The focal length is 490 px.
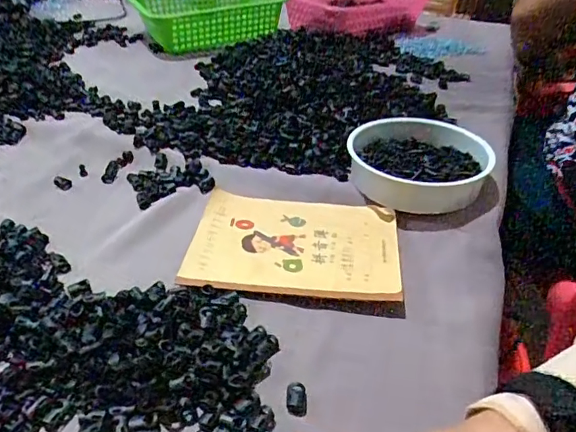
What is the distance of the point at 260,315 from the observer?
431 mm

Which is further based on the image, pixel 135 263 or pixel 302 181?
pixel 302 181

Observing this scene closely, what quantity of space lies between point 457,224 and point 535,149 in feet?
1.33

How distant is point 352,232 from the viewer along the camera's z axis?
0.52 metres

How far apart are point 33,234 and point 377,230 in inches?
14.25

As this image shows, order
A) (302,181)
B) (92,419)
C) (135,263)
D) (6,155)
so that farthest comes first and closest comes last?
(6,155), (302,181), (135,263), (92,419)

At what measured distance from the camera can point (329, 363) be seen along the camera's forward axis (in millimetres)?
411

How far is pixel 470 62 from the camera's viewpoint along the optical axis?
100.2 centimetres

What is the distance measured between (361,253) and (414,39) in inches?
30.54

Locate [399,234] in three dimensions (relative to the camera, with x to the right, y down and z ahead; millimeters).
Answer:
(118, 20, 522)

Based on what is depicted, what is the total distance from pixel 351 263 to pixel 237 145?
0.23 metres

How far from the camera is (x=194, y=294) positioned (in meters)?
0.44

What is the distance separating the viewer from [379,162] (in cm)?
58.8

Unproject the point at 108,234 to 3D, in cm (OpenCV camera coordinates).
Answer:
(-19.4, 2.0, 53.1)

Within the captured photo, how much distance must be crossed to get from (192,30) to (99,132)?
1.162 feet

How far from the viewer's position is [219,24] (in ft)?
3.18

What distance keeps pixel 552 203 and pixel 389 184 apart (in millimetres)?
443

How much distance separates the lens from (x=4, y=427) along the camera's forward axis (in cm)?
33.9

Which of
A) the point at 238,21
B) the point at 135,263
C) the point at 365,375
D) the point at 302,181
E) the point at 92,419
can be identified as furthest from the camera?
the point at 238,21

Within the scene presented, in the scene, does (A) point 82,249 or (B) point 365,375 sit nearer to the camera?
(B) point 365,375

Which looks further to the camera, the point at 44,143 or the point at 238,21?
the point at 238,21

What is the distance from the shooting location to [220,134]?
2.107 ft

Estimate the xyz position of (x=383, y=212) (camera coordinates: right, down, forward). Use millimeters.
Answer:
(105, -4, 539)
